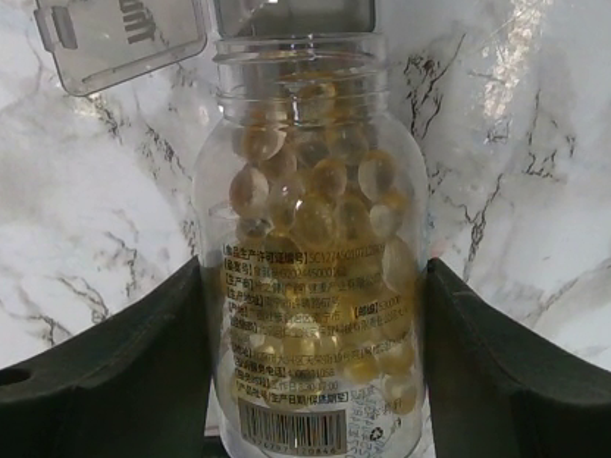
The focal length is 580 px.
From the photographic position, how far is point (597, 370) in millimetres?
73

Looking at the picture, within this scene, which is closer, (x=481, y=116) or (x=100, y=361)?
(x=100, y=361)

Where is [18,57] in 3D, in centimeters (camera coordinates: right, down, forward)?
(-8.5, -5.1, 17.4)

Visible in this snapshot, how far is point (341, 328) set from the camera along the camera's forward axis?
4.41 inches

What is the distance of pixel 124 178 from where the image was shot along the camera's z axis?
19.4 cm

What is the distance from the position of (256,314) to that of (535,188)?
0.345 feet

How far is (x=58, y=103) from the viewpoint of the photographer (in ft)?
0.594

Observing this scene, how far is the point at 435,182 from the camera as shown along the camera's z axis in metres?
0.178

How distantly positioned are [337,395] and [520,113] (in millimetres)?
98

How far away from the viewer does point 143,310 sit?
0.107 metres

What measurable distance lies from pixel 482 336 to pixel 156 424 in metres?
0.056

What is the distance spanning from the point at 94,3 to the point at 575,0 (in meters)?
0.116

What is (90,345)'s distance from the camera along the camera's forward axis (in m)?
0.091

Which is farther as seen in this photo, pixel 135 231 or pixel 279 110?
pixel 135 231

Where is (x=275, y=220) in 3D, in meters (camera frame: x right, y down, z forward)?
(-0.005, -0.002, 0.109)

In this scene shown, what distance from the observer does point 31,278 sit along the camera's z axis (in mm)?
226

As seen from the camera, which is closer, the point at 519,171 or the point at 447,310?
the point at 447,310

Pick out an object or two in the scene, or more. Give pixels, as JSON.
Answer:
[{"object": "small clear bottle", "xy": [315, 391]}]
